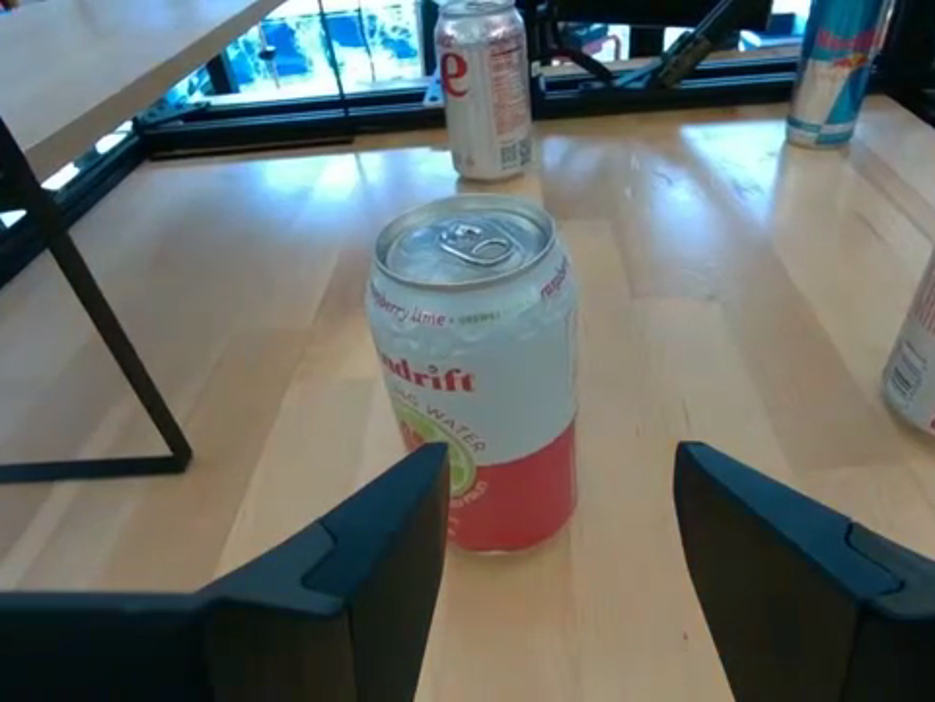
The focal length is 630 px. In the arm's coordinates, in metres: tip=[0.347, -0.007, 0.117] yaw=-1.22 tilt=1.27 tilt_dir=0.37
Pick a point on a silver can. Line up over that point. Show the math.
Silver can: pixel (480, 30)
Spot straight below the gripper: below the image
Error right in the image: about -0.025 m
Error up in the image: about 0.403 m
Image right, in the arm's axes = (cos(yaw), sin(yaw)) = (cos(-1.22), sin(-1.22)) = (0.344, -0.939)
Image up, in the arm's axes = (-sin(yaw), cos(yaw)) = (0.939, 0.344)
Move = error right * image right + error up * image up = -0.025 * (0.344, -0.939) + 0.403 * (0.939, 0.344) = (0.370, 0.162) m
Target = tip + move = (0.347, -0.007) + (0.370, 0.162) = (0.717, 0.155) m
Length of the move = sqrt(0.370^2 + 0.162^2) = 0.404 m
Lined up before moving (within 0.02 m)? 0.404 >= 0.02, so no
